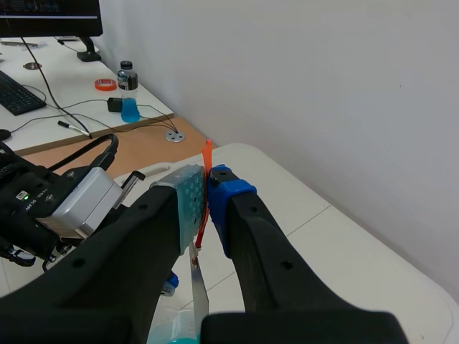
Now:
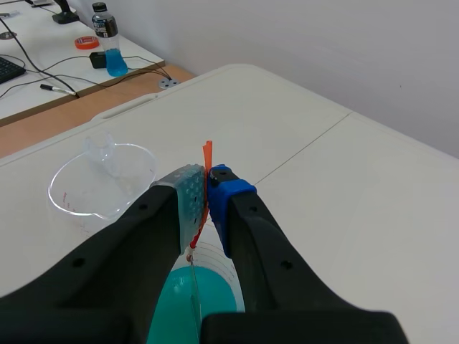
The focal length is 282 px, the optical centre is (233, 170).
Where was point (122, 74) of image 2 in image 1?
[134, 121]
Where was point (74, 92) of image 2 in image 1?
[88, 133]
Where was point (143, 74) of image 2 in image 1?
[154, 125]
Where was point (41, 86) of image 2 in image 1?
[58, 122]
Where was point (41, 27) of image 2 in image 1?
[65, 62]
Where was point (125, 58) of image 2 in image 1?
[138, 106]
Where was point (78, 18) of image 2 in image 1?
[100, 59]
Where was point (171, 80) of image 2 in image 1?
[177, 133]
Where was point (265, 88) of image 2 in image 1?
[261, 171]
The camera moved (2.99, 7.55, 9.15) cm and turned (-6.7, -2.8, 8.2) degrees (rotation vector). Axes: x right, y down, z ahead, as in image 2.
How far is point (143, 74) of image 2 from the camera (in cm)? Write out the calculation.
Same point in image 1: (154, 125)
Lens distortion: small
Without the rotation = (154, 125) rotated by (6.7, 2.8, -8.2) degrees = (159, 102)
Parallax in y = 102 - 74 = 28 px
Pixels from centre = 102 - 170 = -68 px
Depth = (focal length * move down - pixels from centre * move ahead) / parallax = (282 * 7.55 - (-68) * 9.15) / 28 = (2129.1 - (-622.2)) / 28 = 2751.3 / 28 = 98.3 cm
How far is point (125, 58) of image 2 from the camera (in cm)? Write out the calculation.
Same point in image 1: (138, 106)
Lens distortion: small
Without the rotation = (138, 106) rotated by (6.7, 2.8, -8.2) degrees = (140, 85)
Parallax in y = 85 - 58 = 27 px
Pixels from centre = 85 - 170 = -85 px
Depth = (focal length * move down - pixels from centre * move ahead) / parallax = (282 * 7.55 - (-85) * 9.15) / 27 = (2129.1 - (-777.75)) / 27 = 2906.85 / 27 = 107.7 cm
